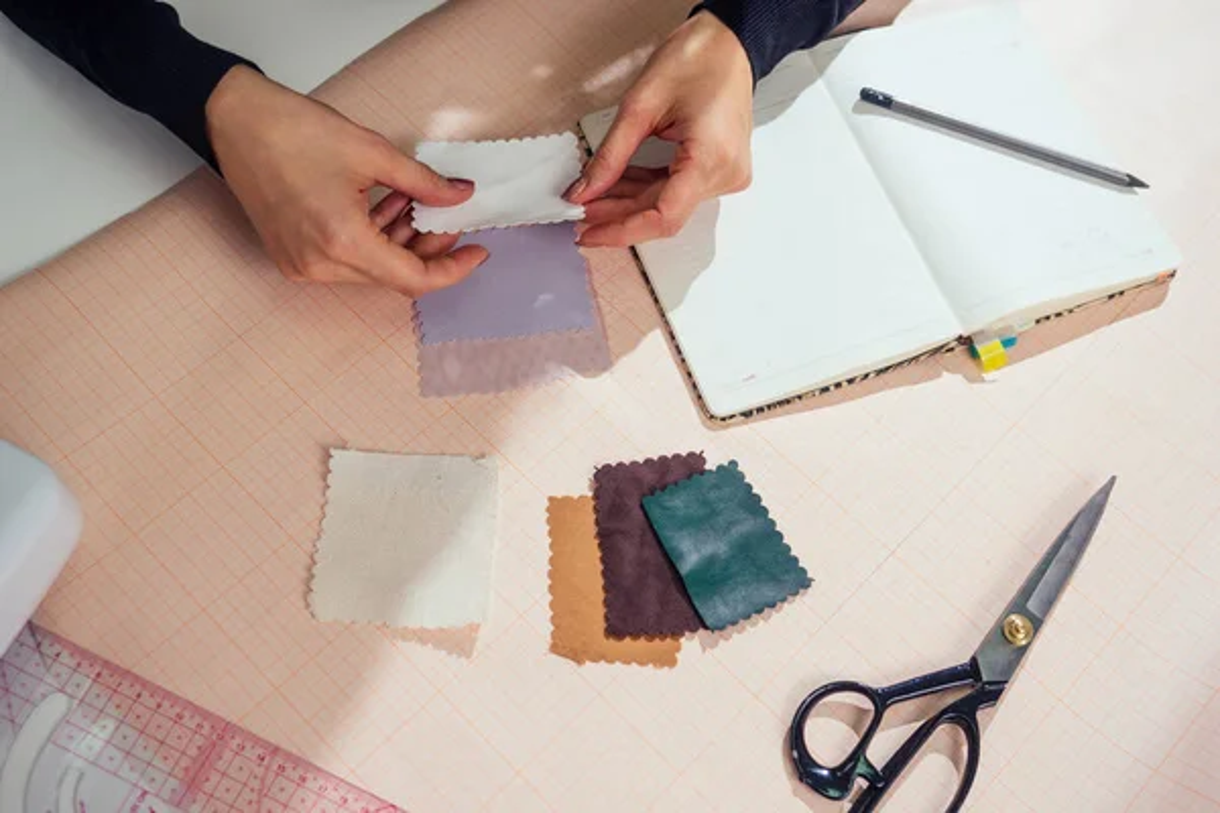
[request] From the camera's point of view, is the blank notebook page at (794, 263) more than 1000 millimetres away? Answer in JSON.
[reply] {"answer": false}
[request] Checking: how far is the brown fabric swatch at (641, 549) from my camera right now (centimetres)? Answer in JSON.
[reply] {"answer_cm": 81.3}
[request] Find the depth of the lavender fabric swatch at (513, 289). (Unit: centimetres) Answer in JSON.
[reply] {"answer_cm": 86.5}
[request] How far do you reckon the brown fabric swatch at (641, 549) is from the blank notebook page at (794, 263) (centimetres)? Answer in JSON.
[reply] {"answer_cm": 19.5}
